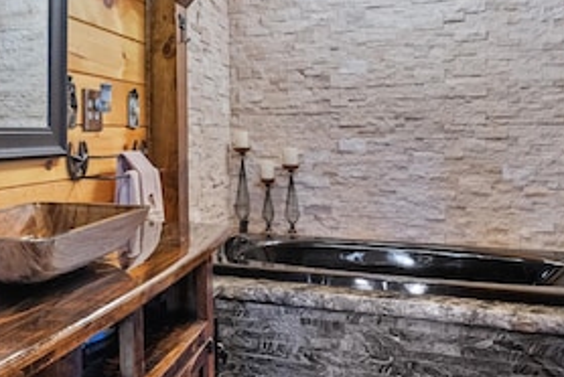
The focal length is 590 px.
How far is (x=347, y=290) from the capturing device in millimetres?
2739

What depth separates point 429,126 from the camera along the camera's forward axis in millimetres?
4175

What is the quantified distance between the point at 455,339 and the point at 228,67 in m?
2.46

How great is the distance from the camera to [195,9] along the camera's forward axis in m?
3.60

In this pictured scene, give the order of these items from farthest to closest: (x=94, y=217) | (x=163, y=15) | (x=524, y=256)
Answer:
(x=524, y=256)
(x=163, y=15)
(x=94, y=217)

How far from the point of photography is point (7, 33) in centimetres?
146

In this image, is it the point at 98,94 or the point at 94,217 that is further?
the point at 98,94

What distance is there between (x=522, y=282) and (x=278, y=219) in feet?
4.79

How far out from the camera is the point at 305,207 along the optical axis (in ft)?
14.2

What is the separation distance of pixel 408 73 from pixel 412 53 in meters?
0.13

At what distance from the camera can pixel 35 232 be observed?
1351 millimetres

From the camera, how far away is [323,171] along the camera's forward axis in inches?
169

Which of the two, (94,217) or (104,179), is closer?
(94,217)

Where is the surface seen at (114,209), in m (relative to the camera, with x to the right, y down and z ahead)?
(-0.38, 0.05, 1.31)

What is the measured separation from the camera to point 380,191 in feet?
13.9

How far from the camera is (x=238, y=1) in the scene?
4287 mm

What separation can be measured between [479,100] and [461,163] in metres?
0.41

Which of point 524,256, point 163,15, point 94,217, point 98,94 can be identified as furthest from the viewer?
point 524,256

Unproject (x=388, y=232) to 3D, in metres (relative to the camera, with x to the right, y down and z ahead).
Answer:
(0.66, 0.27, 4.26)

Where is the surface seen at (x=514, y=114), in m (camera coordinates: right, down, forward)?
(1.38, -0.48, 4.10)

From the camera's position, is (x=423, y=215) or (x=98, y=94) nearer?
(x=98, y=94)

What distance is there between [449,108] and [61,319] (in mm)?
3639

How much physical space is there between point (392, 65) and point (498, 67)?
1.99ft
